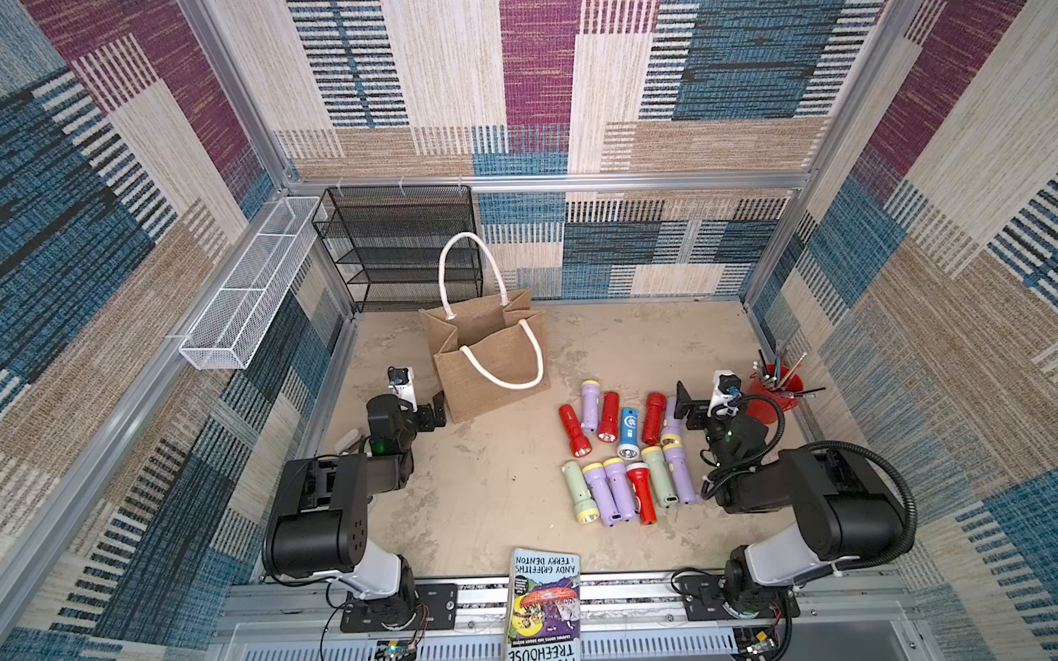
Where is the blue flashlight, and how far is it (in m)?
(629, 450), 0.912 m
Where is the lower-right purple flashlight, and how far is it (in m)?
(615, 469), 0.873 m
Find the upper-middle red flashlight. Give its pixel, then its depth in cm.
(608, 432), 94.3 cm
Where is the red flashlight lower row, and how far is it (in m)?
(638, 473), 0.871 m
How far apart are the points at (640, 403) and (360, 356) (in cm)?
74.2
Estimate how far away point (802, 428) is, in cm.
102.6
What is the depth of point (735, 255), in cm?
115.8
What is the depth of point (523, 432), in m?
0.978
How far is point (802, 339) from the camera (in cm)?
103.7
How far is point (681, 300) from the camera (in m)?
1.265
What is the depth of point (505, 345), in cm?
88.1
